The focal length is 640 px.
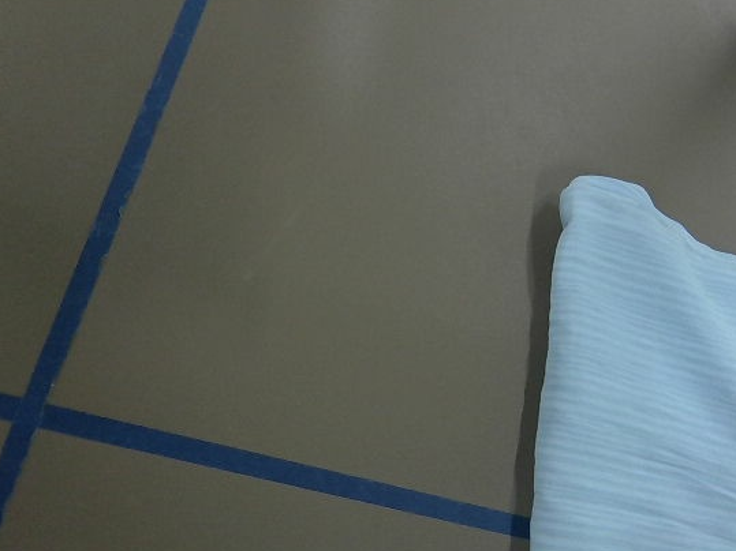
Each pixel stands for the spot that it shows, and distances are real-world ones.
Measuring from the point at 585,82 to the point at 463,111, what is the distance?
3.48 inches

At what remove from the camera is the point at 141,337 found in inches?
10.95

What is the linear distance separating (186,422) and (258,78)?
17.1cm

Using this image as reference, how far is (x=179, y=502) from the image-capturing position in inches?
10.48

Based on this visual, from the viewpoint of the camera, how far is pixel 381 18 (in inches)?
13.92

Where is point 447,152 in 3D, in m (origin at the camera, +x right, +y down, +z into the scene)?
(0.043, -0.067, 0.344)

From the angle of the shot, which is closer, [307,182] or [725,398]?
[307,182]

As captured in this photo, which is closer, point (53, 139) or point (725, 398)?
point (53, 139)

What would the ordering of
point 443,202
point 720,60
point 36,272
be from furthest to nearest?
1. point 720,60
2. point 443,202
3. point 36,272

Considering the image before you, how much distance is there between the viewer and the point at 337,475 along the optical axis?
0.285m

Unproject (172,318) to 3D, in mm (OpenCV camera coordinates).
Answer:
(-86, 19, 284)

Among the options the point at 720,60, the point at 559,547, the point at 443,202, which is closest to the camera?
the point at 559,547

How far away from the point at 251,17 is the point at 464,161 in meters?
0.134

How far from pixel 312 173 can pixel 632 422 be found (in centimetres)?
21.3

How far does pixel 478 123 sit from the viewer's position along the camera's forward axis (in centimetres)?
35.4

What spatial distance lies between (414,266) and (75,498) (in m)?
0.180

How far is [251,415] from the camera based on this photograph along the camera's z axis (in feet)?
0.926

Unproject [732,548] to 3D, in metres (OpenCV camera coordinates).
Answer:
(0.195, 0.146, 0.330)

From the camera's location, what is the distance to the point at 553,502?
30.3 centimetres

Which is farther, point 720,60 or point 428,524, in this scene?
point 720,60

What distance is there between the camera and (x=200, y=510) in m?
0.267

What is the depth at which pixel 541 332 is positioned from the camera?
33.4cm

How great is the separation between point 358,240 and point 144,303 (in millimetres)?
103
